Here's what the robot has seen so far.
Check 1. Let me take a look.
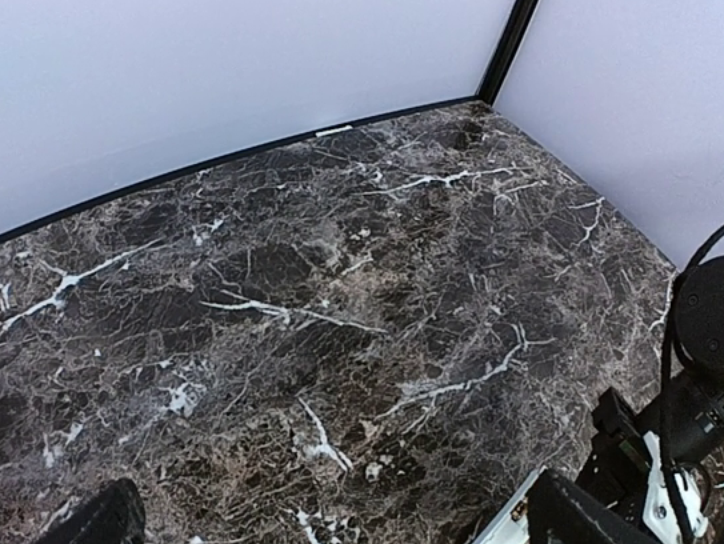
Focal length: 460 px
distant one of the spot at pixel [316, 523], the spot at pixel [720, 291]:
The spot at pixel [316, 523]
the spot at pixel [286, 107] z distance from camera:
56.3 cm
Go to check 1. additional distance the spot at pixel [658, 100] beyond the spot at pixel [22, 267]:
26.7 cm
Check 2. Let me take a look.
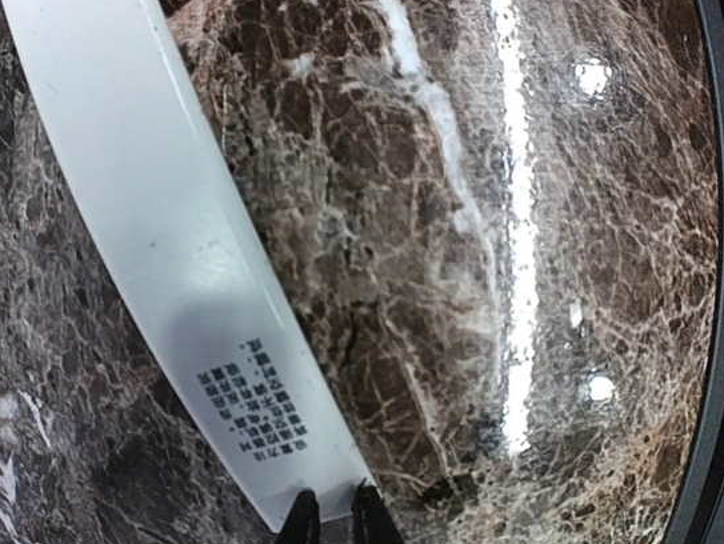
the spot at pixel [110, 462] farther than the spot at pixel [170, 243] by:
2.7 cm
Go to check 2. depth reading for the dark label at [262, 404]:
8.5 cm
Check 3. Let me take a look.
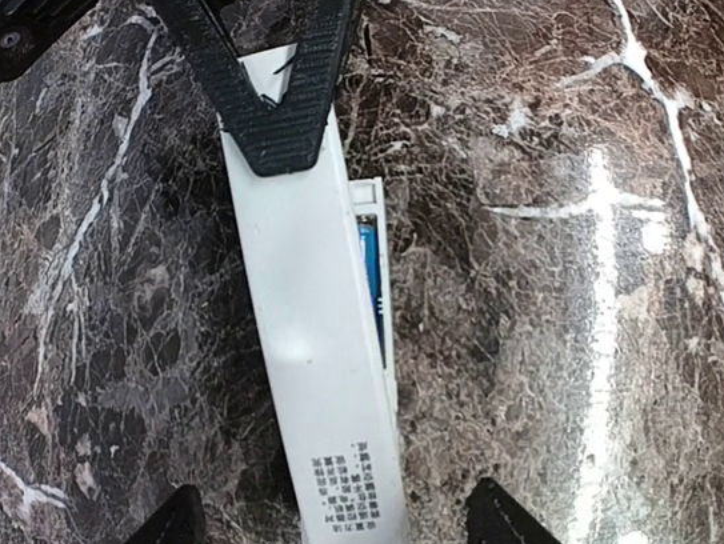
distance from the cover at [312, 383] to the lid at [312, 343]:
1.0 cm
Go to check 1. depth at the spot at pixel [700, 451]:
21.5 cm
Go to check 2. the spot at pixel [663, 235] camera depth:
8.9 cm
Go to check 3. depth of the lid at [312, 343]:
10.6 cm
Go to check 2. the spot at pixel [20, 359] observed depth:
9.8 cm
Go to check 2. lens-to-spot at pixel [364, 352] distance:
9.4 cm
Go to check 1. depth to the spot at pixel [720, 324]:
17.4 cm
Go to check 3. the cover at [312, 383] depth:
10.6 cm
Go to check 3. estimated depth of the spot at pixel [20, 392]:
16.3 cm
